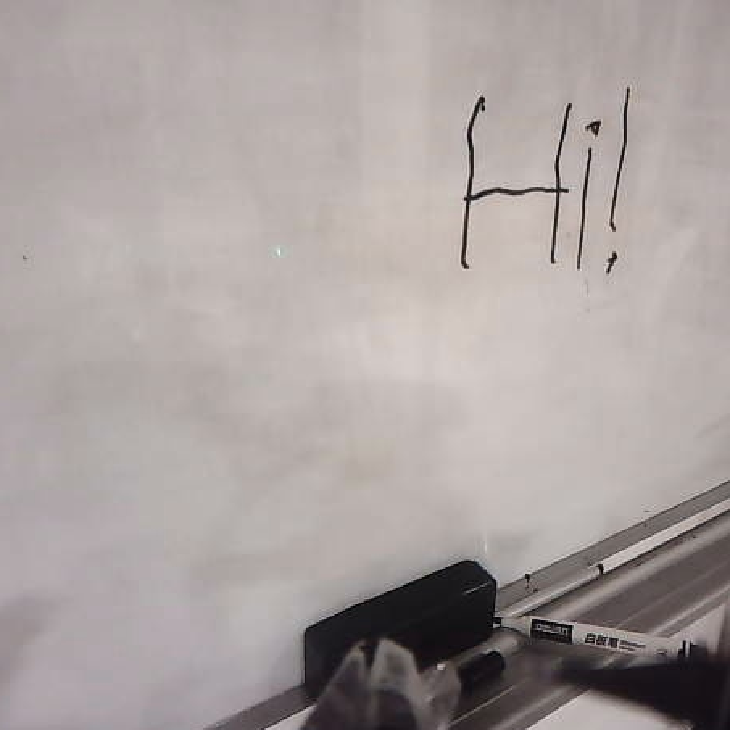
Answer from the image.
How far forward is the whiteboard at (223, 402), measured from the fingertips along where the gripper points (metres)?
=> Depth-wise, along the approach, the whiteboard at (223, 402) lies in front of the fingers by 0.232 m.
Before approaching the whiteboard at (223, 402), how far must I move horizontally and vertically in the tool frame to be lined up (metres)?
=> In the tool frame, pointing the fingers straight at the whiteboard at (223, 402) calls for a shift of 0.093 m left and 0.093 m down.
